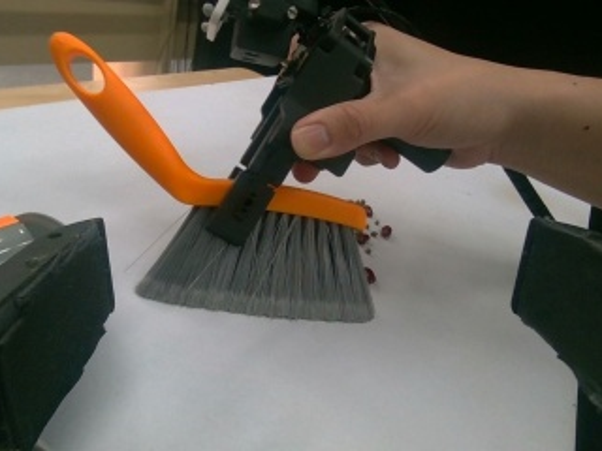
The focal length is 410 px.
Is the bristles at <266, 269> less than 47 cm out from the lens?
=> yes
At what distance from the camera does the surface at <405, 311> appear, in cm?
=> From the viewpoint of this photo, the surface at <405, 311> is 28.1 cm away.
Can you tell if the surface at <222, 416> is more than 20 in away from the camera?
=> no
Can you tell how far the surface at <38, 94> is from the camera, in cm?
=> The camera is separated from the surface at <38, 94> by 44.9 cm.
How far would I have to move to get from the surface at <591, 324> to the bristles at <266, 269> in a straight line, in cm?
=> The direct distance between the surface at <591, 324> and the bristles at <266, 269> works out to 17.8 cm.
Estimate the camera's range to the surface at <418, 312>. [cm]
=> The distance between the lens and the surface at <418, 312> is 28.3 cm.
